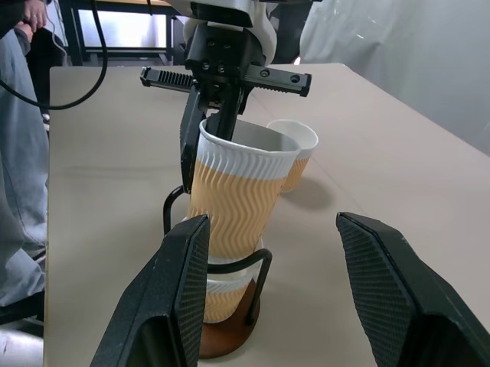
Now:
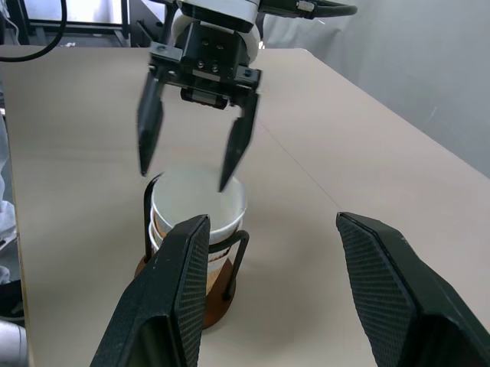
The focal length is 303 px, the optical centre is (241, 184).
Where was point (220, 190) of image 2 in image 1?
moved
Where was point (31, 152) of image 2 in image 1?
[68, 165]
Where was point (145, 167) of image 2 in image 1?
moved
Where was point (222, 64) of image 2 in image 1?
moved
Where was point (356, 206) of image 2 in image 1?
[396, 226]
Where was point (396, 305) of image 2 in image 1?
on the gripper
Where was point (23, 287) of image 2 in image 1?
[48, 296]
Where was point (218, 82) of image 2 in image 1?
moved
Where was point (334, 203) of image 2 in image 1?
hidden
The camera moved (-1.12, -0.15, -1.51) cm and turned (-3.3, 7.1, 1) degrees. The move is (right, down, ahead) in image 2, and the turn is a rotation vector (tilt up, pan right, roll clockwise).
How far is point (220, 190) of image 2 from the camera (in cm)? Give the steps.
Same point in image 1: it moved, so can't triangulate
Depth by eye ≈ 22.7 cm
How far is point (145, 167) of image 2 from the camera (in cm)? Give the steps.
Same point in image 1: it moved, so can't triangulate
Depth by eye ≈ 22.6 cm
